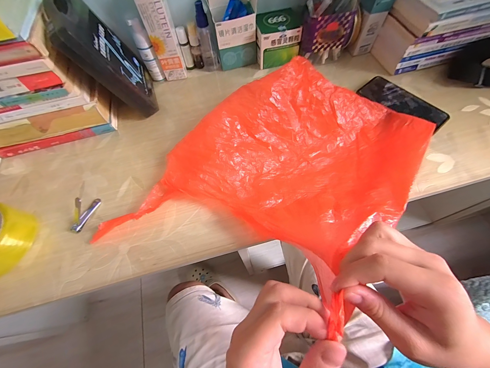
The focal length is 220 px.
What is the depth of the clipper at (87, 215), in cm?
33.7
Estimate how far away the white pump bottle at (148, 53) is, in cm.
43.8
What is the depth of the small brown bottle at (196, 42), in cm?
46.6
